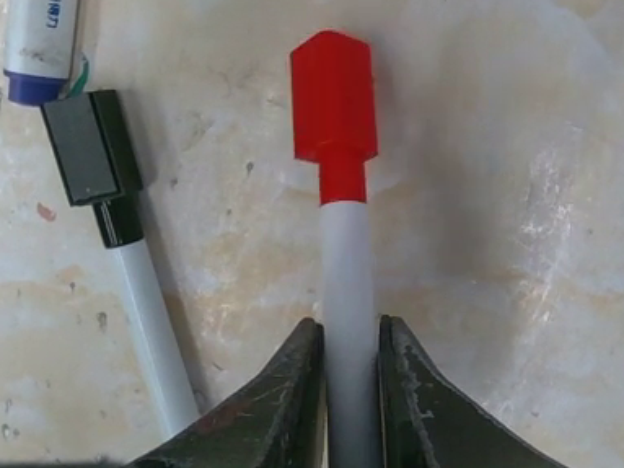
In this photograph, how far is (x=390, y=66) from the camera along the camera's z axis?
0.149 m

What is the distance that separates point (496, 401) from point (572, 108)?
0.225ft

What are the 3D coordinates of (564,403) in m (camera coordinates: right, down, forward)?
(0.058, 0.039, 0.158)

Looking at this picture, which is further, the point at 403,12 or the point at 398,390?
the point at 403,12

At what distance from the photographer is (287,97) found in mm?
154

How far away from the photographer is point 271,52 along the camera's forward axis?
153 millimetres

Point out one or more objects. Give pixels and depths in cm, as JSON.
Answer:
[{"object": "red-capped marker", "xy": [346, 256], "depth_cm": 12.9}]

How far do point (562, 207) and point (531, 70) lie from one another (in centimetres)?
3.0

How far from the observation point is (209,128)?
15.9 centimetres

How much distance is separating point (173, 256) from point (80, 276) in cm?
2.4

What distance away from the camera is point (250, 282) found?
165mm

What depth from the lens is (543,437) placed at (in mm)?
161

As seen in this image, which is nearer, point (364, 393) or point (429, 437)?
point (429, 437)

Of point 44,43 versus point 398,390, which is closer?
point 398,390

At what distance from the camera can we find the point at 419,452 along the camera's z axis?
7.9cm

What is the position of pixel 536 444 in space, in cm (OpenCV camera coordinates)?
(5.3, 4.9, 16.1)

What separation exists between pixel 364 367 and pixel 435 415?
0.033m

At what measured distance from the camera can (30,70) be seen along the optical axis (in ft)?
0.500
